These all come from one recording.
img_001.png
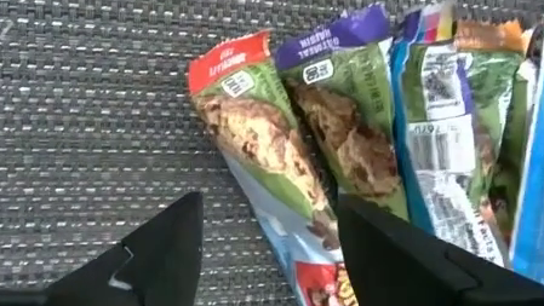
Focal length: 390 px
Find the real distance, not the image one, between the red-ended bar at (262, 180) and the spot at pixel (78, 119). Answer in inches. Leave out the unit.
2.7
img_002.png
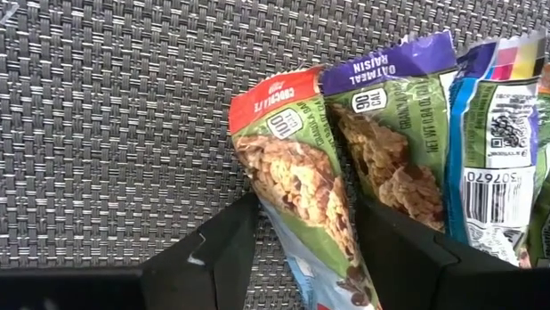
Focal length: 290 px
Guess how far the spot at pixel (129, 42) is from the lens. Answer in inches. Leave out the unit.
3.5
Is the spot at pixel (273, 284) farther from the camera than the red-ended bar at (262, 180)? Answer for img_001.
yep
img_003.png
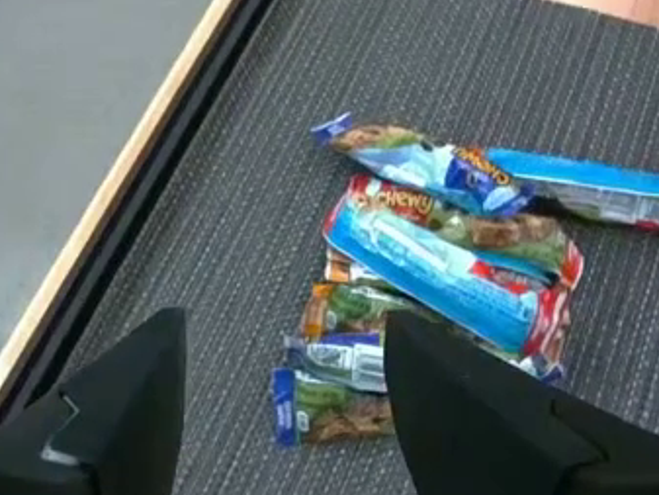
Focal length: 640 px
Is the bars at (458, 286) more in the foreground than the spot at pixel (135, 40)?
yep
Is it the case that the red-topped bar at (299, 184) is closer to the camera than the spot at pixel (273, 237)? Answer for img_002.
yep
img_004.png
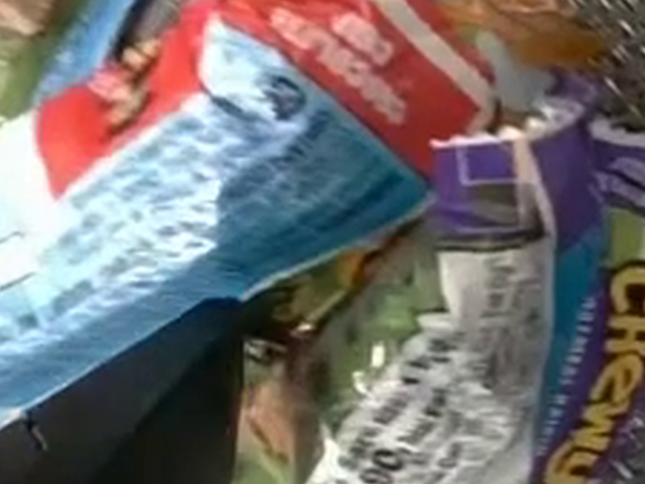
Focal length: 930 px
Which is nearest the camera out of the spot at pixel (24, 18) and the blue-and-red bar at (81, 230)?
blue-and-red bar at (81, 230)
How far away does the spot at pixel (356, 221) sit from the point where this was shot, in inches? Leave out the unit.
4.1
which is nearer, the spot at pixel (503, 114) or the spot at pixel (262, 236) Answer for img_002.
spot at pixel (503, 114)
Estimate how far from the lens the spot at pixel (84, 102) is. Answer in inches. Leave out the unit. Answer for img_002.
3.5
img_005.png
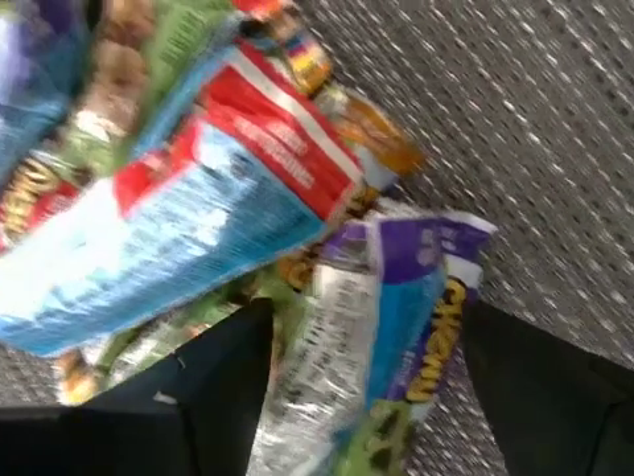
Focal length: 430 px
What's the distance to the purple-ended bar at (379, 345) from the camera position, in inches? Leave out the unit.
3.7
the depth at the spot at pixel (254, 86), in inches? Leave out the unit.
3.1
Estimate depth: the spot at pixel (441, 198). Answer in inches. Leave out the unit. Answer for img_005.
4.6
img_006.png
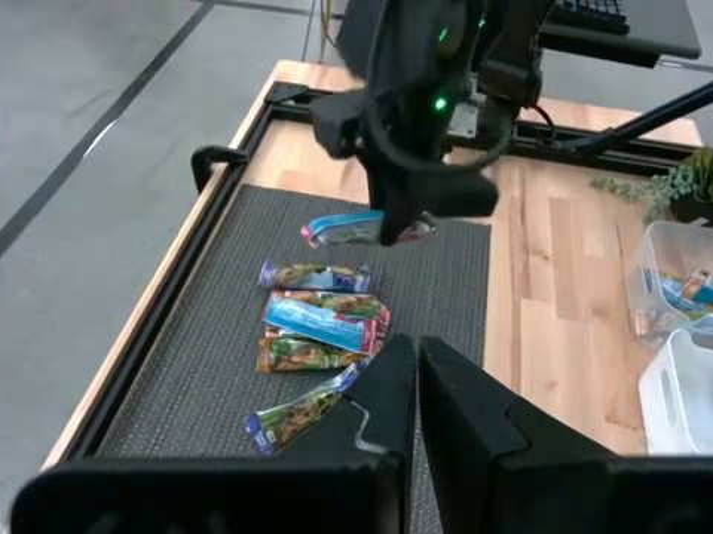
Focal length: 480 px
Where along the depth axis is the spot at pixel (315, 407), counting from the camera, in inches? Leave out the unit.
18.7
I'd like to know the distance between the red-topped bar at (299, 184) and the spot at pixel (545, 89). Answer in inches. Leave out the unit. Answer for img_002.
3.7
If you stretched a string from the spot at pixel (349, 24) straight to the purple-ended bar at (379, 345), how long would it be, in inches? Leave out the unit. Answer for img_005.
3.4
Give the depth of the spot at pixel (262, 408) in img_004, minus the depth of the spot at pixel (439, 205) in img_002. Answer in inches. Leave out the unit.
1.0
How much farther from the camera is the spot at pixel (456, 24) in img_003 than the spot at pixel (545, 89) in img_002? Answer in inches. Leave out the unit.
13.6
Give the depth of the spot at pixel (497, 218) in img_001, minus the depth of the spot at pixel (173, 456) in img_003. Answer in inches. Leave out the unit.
2.6
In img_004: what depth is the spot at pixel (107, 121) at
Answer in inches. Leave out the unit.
4.2
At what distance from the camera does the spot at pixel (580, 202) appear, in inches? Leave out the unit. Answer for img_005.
4.3
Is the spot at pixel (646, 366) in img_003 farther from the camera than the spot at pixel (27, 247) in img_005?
yep
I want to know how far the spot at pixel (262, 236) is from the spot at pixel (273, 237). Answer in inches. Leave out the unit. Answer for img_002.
0.2
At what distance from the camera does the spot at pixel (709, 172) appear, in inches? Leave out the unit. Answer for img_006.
24.2
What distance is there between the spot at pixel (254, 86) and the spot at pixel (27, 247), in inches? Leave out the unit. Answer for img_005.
2.9
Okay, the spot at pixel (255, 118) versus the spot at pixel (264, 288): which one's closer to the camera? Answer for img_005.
spot at pixel (255, 118)
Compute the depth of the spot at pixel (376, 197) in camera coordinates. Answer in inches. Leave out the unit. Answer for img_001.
5.8
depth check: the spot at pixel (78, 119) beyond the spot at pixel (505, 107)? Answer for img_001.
nope
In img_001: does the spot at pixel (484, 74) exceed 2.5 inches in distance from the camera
yep
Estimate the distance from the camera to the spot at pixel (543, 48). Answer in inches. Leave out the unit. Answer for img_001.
6.3
